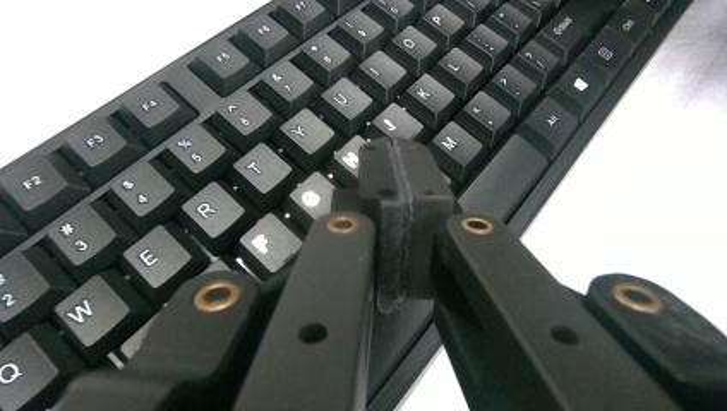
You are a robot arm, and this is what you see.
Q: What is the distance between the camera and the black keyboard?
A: 11.5 cm
